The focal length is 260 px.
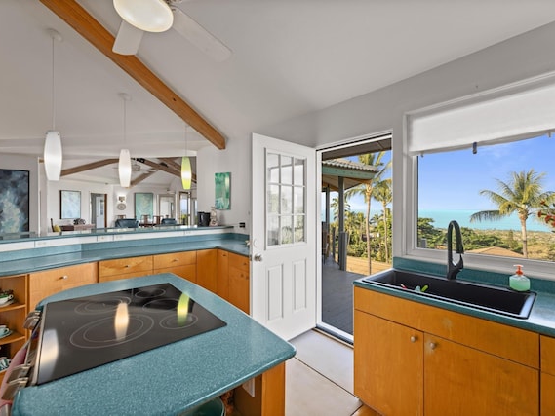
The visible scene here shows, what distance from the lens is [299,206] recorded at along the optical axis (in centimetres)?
280

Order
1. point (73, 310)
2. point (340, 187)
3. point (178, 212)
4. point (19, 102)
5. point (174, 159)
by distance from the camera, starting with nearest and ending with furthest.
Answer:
point (73, 310)
point (19, 102)
point (340, 187)
point (174, 159)
point (178, 212)

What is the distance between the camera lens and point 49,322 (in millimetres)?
969

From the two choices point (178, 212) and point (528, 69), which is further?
point (178, 212)

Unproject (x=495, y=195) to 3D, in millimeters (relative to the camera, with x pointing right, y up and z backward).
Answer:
(1483, 87, -1801)

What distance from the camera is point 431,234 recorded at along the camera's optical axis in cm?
206

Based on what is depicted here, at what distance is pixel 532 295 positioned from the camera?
4.73 feet

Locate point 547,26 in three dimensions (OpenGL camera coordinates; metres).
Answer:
(1.52, 1.02, -1.49)

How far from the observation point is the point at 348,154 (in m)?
3.74

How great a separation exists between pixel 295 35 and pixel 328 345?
2.76m

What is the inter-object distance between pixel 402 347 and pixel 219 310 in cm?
112

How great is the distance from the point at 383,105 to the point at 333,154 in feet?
5.51

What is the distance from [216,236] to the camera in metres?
3.84

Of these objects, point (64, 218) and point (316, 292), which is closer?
point (316, 292)

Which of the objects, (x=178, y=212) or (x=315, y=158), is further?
(x=178, y=212)

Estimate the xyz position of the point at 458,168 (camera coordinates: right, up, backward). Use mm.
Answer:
(1345, 297, -1957)

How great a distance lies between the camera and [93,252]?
2731 millimetres

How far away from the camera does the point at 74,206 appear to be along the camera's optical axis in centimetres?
879

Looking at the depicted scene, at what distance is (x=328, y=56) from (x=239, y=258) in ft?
6.63

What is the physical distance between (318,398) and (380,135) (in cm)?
214

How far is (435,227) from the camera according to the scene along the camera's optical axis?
6.72 feet

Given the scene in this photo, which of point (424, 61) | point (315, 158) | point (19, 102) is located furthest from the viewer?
point (19, 102)

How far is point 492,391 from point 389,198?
5848 millimetres
